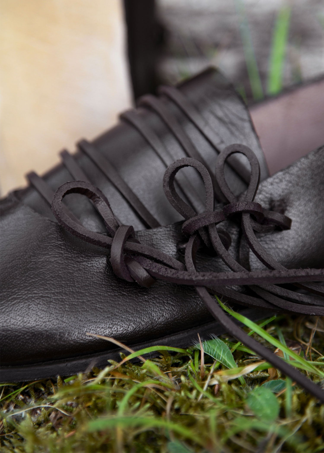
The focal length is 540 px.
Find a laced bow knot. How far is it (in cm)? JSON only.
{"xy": [96, 238], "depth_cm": 18.3}
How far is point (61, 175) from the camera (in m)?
0.22
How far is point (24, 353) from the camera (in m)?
0.18
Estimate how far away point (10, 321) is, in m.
0.18
